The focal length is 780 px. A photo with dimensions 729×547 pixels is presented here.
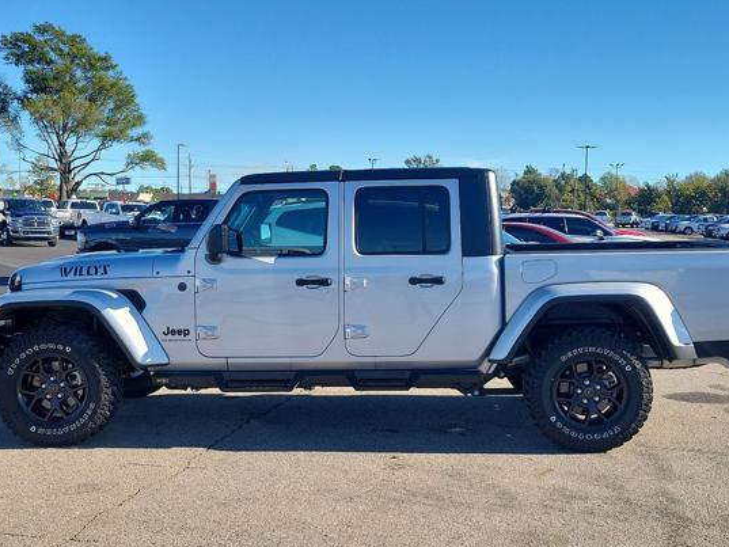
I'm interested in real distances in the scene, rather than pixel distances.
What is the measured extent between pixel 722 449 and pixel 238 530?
11.6 feet

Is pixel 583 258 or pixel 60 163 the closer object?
pixel 583 258

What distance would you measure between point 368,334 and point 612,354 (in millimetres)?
1735

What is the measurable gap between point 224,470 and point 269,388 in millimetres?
690

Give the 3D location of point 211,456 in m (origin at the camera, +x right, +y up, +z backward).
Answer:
(-1.09, -1.31, -5.57)

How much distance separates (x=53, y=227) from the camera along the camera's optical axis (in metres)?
31.3

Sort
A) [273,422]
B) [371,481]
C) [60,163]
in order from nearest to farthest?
[371,481] → [273,422] → [60,163]

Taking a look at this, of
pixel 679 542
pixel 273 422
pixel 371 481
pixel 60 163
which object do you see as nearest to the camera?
pixel 679 542

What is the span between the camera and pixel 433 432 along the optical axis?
6106mm

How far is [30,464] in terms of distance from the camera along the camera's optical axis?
5.45 m

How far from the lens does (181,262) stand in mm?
5706

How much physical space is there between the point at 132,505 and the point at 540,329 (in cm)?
306

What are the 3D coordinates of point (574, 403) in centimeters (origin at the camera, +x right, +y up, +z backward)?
(152, -94, -555)

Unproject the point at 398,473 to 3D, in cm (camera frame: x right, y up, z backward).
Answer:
(23, -132, -515)

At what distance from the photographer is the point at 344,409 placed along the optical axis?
6860 millimetres

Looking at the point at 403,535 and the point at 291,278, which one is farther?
the point at 291,278

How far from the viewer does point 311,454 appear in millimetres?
5565

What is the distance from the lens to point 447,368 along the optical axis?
560cm

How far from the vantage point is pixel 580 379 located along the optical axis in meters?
5.56

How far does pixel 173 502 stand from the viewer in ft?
15.3

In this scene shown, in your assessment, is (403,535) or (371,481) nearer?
(403,535)

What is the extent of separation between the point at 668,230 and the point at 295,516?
73.4m

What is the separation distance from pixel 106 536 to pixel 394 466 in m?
1.92
